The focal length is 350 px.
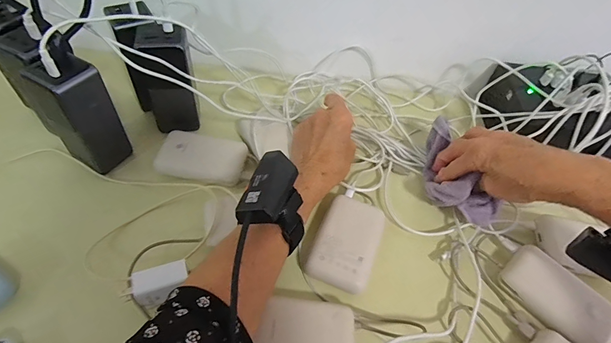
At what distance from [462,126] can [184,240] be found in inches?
16.73

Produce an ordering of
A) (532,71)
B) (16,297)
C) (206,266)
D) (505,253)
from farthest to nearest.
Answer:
(532,71), (505,253), (16,297), (206,266)

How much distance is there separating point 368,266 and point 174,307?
188 millimetres

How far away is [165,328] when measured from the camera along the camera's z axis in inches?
8.75

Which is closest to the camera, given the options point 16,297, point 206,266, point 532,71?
point 206,266

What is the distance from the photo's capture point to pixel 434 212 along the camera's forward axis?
42.5cm

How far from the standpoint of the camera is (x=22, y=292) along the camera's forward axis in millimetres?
319

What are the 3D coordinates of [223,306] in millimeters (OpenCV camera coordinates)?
(-58, 95, 244)

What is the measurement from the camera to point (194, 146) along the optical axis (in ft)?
1.392

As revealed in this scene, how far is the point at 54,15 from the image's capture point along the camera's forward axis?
1.086ft

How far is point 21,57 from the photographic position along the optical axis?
34.7 centimetres

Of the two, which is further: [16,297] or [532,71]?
[532,71]

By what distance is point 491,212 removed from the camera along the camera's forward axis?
0.386 m

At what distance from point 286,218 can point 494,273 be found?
243 mm

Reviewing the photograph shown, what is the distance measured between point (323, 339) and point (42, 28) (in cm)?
38.6

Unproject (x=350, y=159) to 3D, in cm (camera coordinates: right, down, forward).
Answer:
(5.1, -1.4, 39.4)

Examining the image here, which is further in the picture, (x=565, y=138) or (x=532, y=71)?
(x=532, y=71)

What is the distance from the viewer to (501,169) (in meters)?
0.336

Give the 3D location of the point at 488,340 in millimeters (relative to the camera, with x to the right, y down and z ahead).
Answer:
(175, 162, 332)

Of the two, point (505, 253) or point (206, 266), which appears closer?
point (206, 266)

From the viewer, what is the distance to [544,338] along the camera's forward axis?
1.050ft

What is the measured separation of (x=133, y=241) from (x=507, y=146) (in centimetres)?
39.0

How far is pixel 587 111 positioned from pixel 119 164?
56.3 centimetres
